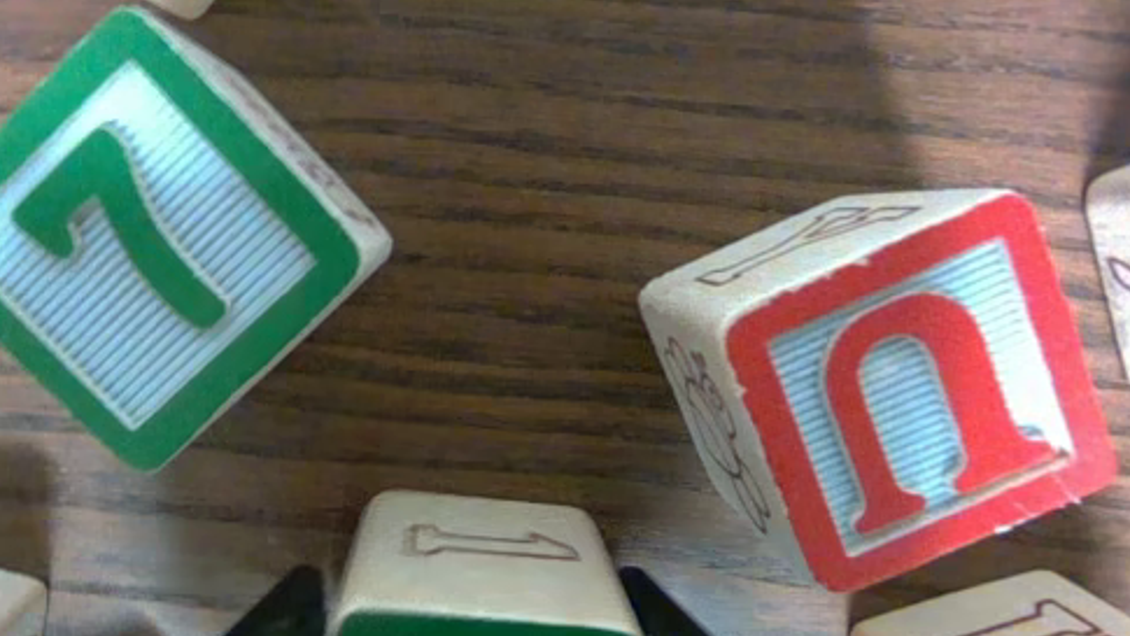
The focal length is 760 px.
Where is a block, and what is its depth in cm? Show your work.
Position in the image: (145, 236)
Edges: (16, 109), (272, 365)
Size in the image = sqrt((272 - 16)^2 + (365 - 109)^2) = 362 px
Real size ≈ 3.0 cm
Depth = focal length * real size / size in the image = 760 * 3.0 / 362 = 6.3 cm
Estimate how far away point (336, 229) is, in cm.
6.5
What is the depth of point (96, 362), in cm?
6.6
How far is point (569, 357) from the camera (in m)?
0.098
